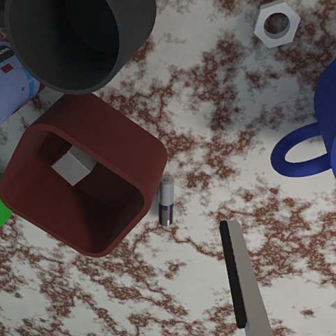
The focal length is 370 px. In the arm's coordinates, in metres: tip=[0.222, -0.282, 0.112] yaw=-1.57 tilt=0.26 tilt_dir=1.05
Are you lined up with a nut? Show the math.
Nut: pixel (283, 35)
Spot straight below the gripper: (184, 53)
Offset right in the picture ≈ 0.067 m
Offset up in the picture ≈ 0.018 m
Picture right, in the arm's axes = (cos(yaw), sin(yaw)) = (cos(-1.57), sin(-1.57)) = (0.001, -1.000)
Picture up, in the arm's axes = (-sin(yaw), cos(yaw)) = (1.000, 0.001)
Move = offset right × picture right + offset up × picture up = 0.067 × (0.001, -1.000) + 0.018 × (1.000, 0.001) = (0.018, -0.067) m
Target = tip + move = (0.222, -0.282) + (0.018, -0.067) = (0.240, -0.349) m
Length of the move = √(0.018² + (-0.067)²) = 0.069 m
Lined up (within 0.02 m)? 0.069 ≥ 0.02, so no
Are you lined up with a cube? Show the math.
Cube: pixel (73, 164)
Spot straight below the gripper: (184, 53)
Offset right in the picture ≈ -0.091 m
Offset up in the picture ≈ -0.091 m
Picture right, in the arm's axes = (cos(yaw), sin(yaw)) = (cos(-1.57), sin(-1.57)) = (0.001, -1.000)
Picture up, in the arm's axes = (-sin(yaw), cos(yaw)) = (1.000, 0.001)
Move = offset right × picture right + offset up × picture up = -0.091 × (0.001, -1.000) + (-0.091) × (1.000, 0.001) = (-0.091, 0.091) m
Target = tip + move = (0.222, -0.282) + (-0.091, 0.091) = (0.131, -0.191) m
Length of the move = √((-0.091)² + 0.091²) = 0.129 m
Lined up (within 0.02 m)? 0.129 ≥ 0.02, so no
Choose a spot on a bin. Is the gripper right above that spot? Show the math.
Bin: pixel (101, 192)
Spot straight below the gripper: (184, 53)
Offset right in the picture ≈ -0.081 m
Offset up in the picture ≈ -0.140 m
Picture right, in the arm's axes = (cos(yaw), sin(yaw)) = (cos(-1.57), sin(-1.57)) = (0.001, -1.000)
Picture up, in the arm's axes = (-sin(yaw), cos(yaw)) = (1.000, 0.001)
Move = offset right × picture right + offset up × picture up = -0.081 × (0.001, -1.000) + (-0.140) × (1.000, 0.001) = (-0.140, 0.081) m
Target = tip + move = (0.222, -0.282) + (-0.140, 0.081) = (0.082, -0.201) m
Length of the move = √((-0.140)² + 0.081²) = 0.162 m
Lined up (within 0.02 m)? 0.162 ≥ 0.02, so no
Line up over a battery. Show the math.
Battery: pixel (166, 200)
Spot straight below the gripper: (184, 53)
Offset right in the picture ≈ -0.013 m
Offset up in the picture ≈ -0.131 m
Picture right, in the arm's axes = (cos(yaw), sin(yaw)) = (cos(-1.57), sin(-1.57)) = (0.001, -1.000)
Picture up, in the arm's axes = (-sin(yaw), cos(yaw)) = (1.000, 0.001)
Move = offset right × picture right + offset up × picture up = -0.013 × (0.001, -1.000) + (-0.131) × (1.000, 0.001) = (-0.131, 0.013) m
Target = tip + move = (0.222, -0.282) + (-0.131, 0.013) = (0.091, -0.269) m
Length of the move = √((-0.131)² + 0.013²) = 0.132 m
Lined up already (within 0.02 m)? 0.132 ≥ 0.02, so no
